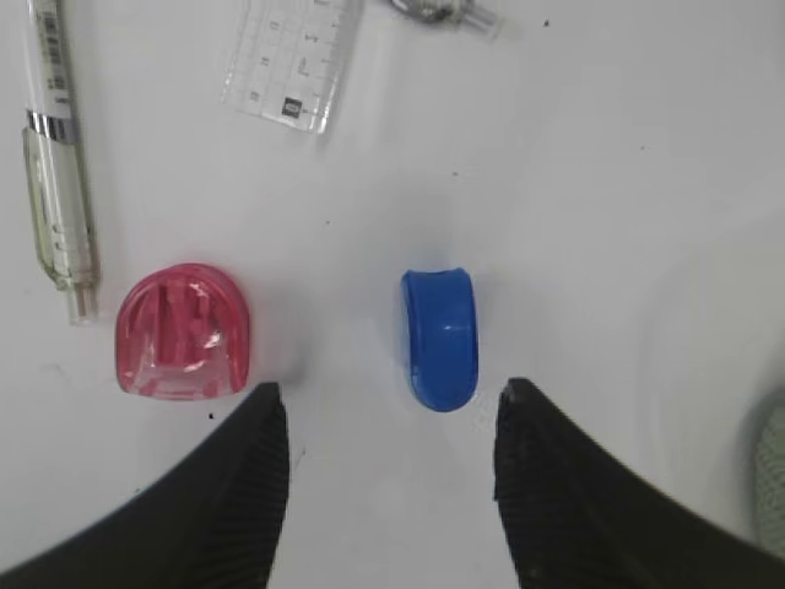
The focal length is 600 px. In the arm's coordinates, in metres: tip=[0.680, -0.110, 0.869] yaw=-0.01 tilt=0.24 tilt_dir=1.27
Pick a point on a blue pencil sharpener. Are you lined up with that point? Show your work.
Blue pencil sharpener: at (440, 338)
Spot straight below the gripper: (368, 303)
Offset right in the image ≈ 0.018 m
Offset up in the image ≈ -0.001 m
Image right, in the arm's axes = (cos(yaw), sin(yaw)) = (cos(-0.01), sin(-0.01)) = (1.000, -0.010)
Image up, in the arm's axes = (-sin(yaw), cos(yaw)) = (0.010, 1.000)
Move = offset right × image right + offset up × image up = 0.018 × (1.000, -0.010) + (-0.001) × (0.010, 1.000) = (0.018, -0.001) m
Target = tip + move = (0.680, -0.110) + (0.018, -0.001) = (0.698, -0.111) m
Length of the move = √(0.018² + (-0.001)²) = 0.018 m
Lined up (within 0.02 m)? 0.018 < 0.02, so yes
